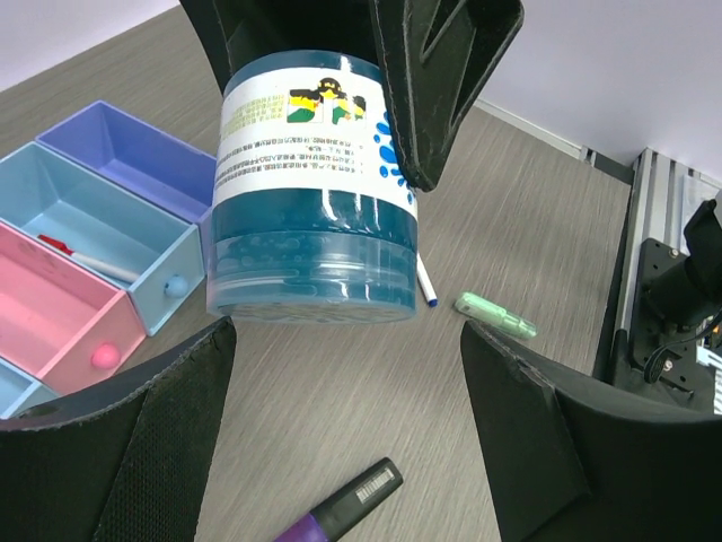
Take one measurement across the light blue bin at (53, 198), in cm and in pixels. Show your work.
Physical span ≈ 18.4 cm
Edges: (11, 154), (189, 293)
Span in the image = √((189 − 11)² + (293 − 154)²) = 226 px
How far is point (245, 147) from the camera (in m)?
0.12
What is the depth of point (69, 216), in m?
0.41
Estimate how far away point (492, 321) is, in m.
0.44
